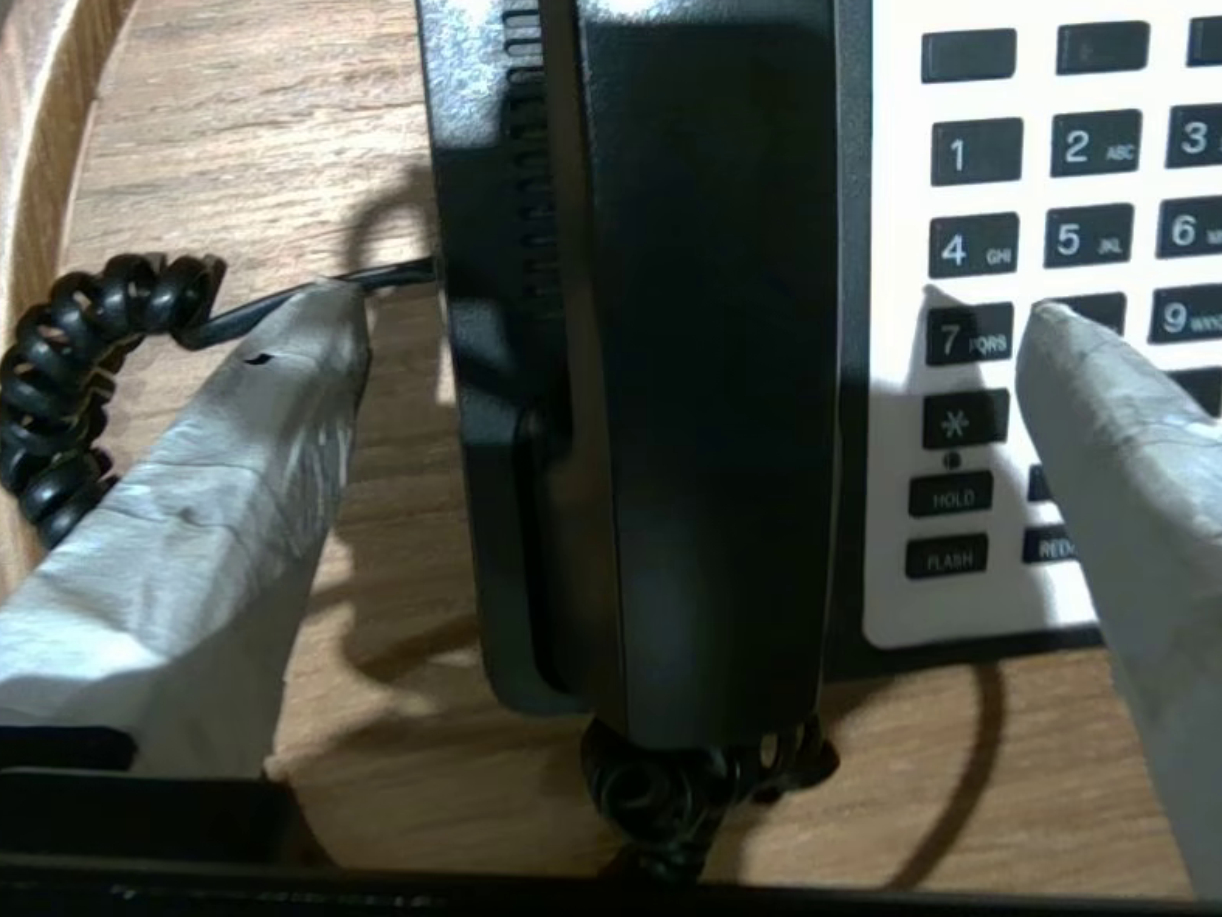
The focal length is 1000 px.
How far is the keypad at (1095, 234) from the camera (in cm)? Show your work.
Real size: about 1.5 cm
Edge pixels: (1045, 239), (1131, 232)
Apparent size = sqrt((1131 - 1045)^2 + (239 - 232)^2) = 86 px
Depth = focal length * real size / apparent size = 1000 * 1.5 / 86 = 17.4 cm
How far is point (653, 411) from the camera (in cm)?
13.0
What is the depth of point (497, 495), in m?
0.17
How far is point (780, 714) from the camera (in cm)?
15.1
